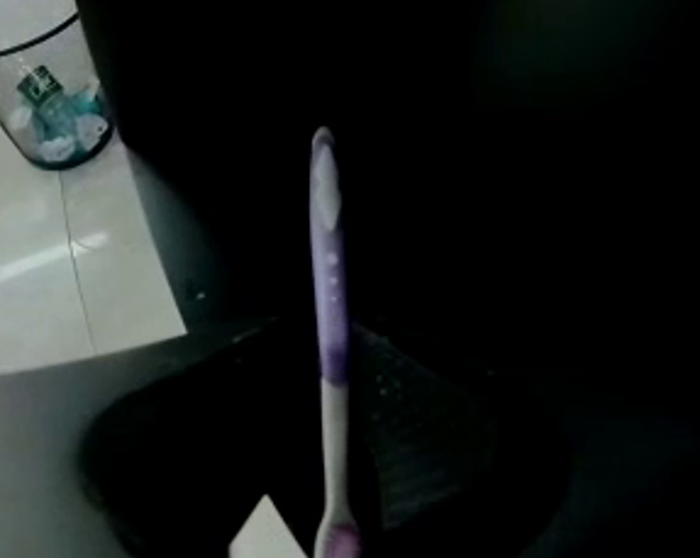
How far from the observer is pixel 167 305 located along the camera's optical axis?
51.2 cm

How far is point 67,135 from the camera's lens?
48.4cm

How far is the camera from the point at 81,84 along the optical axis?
1.437 feet

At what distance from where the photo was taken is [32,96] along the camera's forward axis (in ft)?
1.281

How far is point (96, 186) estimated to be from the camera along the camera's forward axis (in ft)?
1.757

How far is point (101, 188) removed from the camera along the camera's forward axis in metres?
0.536

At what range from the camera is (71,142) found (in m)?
0.498

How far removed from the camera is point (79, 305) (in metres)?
0.479

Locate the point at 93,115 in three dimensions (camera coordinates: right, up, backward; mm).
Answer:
(-444, 247, -504)

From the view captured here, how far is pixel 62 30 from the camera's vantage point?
31.6 cm

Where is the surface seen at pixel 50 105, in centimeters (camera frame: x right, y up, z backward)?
(-47.2, 22.9, -42.6)

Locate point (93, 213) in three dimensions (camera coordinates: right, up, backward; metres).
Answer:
(-0.413, 0.079, -0.522)
